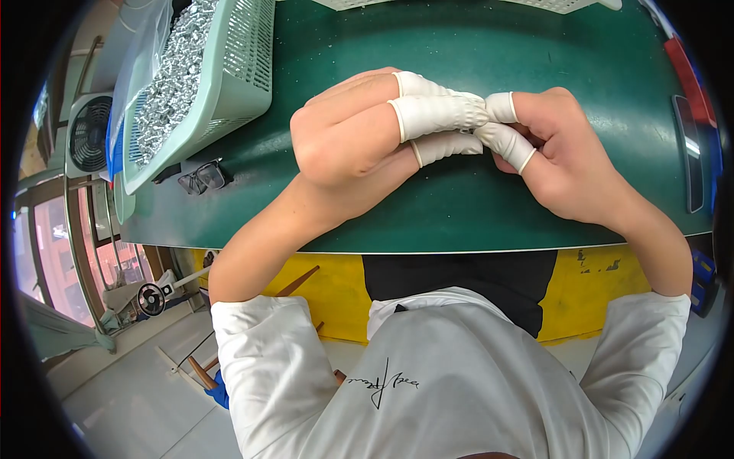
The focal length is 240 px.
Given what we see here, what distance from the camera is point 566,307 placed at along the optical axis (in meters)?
0.921

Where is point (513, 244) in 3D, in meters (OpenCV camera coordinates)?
(0.130, 0.014, 0.192)

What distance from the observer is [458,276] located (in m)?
0.453

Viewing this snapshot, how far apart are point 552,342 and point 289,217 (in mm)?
1534

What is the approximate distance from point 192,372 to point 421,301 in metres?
1.410

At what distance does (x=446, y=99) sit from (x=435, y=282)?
1.371 ft

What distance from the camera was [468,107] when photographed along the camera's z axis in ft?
0.309

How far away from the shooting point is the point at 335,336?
4.988ft

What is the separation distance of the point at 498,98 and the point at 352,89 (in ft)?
0.289

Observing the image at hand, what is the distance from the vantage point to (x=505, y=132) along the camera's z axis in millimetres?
122

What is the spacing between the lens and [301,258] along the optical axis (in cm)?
130.7

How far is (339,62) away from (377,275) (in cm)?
41.8

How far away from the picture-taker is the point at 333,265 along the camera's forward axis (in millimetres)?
1255

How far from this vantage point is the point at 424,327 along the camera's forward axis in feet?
1.059

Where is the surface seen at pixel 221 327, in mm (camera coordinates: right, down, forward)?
(-196, 125, 234)

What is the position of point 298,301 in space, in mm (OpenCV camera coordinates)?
(-111, 105, 320)

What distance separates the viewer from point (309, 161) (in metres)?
0.096
